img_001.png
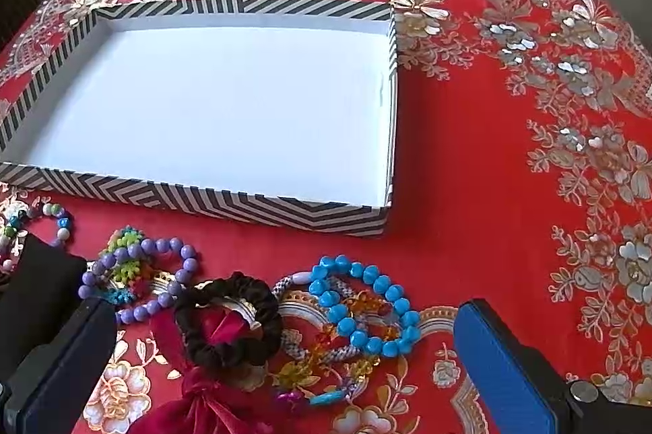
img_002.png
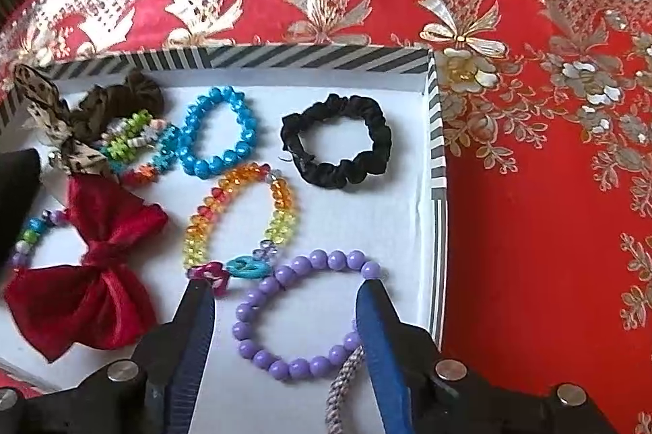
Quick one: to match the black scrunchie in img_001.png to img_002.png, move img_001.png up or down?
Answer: up
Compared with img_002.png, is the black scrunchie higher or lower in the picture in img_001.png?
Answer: lower
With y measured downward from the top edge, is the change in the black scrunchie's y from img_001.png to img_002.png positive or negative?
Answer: negative
